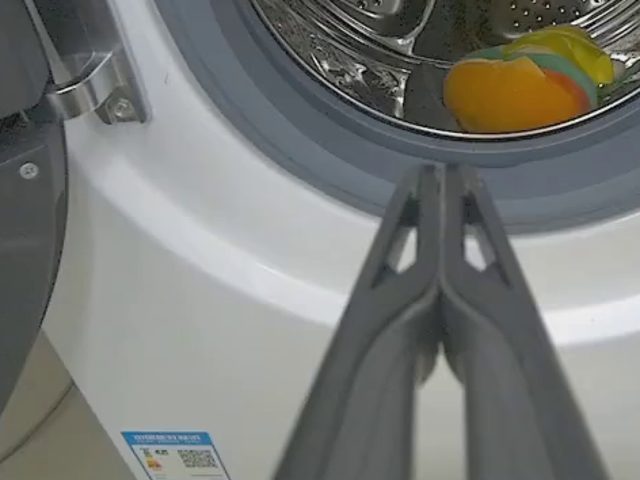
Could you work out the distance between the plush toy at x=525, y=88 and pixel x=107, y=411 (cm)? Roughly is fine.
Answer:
About 41 cm.
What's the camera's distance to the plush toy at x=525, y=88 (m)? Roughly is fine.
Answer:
About 0.54 m.
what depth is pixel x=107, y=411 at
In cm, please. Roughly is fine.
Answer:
About 54 cm.
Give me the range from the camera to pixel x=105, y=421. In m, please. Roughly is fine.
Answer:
About 0.56 m.
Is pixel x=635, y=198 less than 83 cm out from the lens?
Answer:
Yep.
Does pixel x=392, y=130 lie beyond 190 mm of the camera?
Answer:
Yep.
